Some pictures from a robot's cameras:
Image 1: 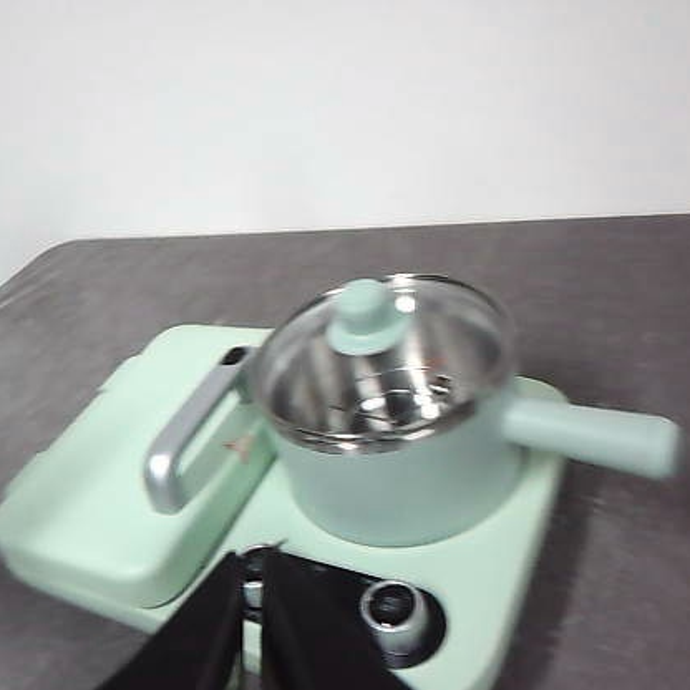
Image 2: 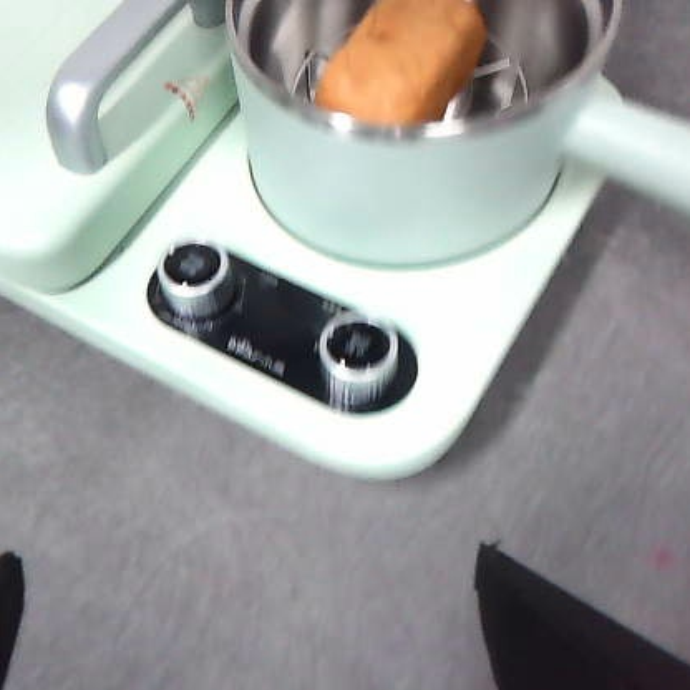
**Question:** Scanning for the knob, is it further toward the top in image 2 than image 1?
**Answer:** yes

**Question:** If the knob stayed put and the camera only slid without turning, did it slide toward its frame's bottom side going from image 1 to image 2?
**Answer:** yes

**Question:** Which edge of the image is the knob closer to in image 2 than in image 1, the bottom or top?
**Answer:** top

